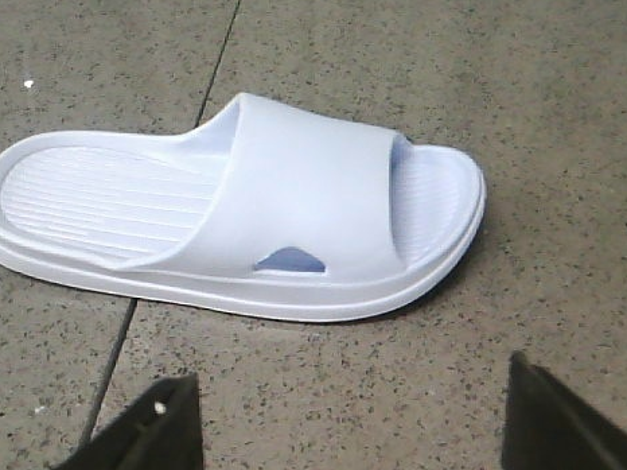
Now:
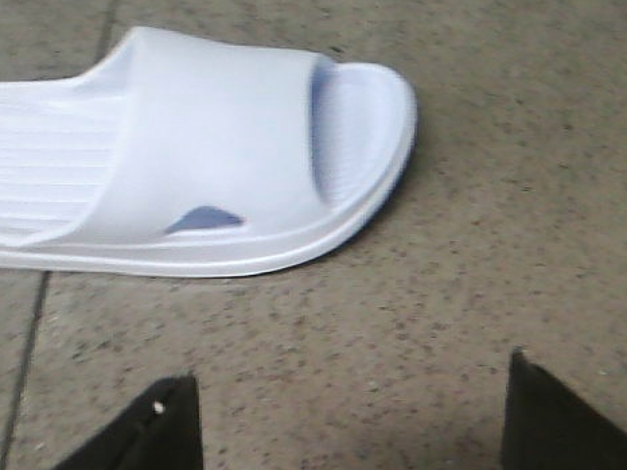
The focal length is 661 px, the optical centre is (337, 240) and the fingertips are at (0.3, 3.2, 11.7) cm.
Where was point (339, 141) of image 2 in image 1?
[414, 211]
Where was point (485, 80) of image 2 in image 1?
[546, 176]
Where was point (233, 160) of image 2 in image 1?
[321, 209]
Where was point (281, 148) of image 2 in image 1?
[364, 205]
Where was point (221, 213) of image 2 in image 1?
[305, 257]
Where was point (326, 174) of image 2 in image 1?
[401, 238]
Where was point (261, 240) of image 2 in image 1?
[338, 287]
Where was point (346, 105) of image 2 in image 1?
[420, 181]
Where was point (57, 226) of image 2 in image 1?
[151, 255]
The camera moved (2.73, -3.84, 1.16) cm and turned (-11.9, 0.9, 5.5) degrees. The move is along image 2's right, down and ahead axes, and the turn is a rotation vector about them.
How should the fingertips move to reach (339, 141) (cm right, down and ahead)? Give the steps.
Match in image 1: (414, 211)
Lens distortion: small
Without the rotation = (414, 211) rotated by (11.9, -0.9, -5.5) degrees = (396, 63)
Disparity in y = 63 − 141 = -78 px
Pixels from centre = 63 − 240 = -177 px
Depth = (focal length × move down − pixels from centre × move ahead) / disparity = (661 × (-3.84) − (-177) × 1.16) / (-78) = (-2538.24 − (-205.32)) / (-78) = -2332.92 / (-78) = 29.9 cm
Right of the camera = (x − centre x) × depth / focal length = (339 − 337) × 29.9 / 661 = 0.1 cm
Down from the camera = (y − centre y) × depth / focal length = (141 − 240) × 29.9 / 661 = -4.5 cm
From the fingertips = (right, down, depth) − fingertips = (0.1, -4.5, 29.9) − (0.3, 3.2, 11.7) = (-0.2, -7.7, 18.2) cm
Between the fingers? no
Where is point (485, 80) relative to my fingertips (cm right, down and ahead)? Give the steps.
Match in image 1: (546, 176)
Lens distortion: small
Without the rotation = (546, 176) rotated by (11.9, -0.9, -5.5) degrees = (530, 13)
Disparity in y = 13 − 80 = -67 px
Pixels from centre = 13 − 240 = -227 px
Depth = (focal length × move down − pixels from centre × move ahead) / disparity = (661 × (-3.84) − (-227) × 1.16) / (-67) = (-2538.24 − (-263.32)) / (-67) = -2274.92 / (-67) = 34.0 cm
Right of the camera = (x − centre x) × depth / focal length = (485 − 337) × 34.0 / 661 = 7.6 cm
Down from the camera = (y − centre y) × depth / focal length = (80 − 240) × 34.0 / 661 = -8.2 cm
From the fingertips = (right, down, depth) − fingertips = (7.6, -8.2, 34.0) − (0.3, 3.2, 11.7) = (7.3, -11.4, 22.3) cm
Between the fingers? no
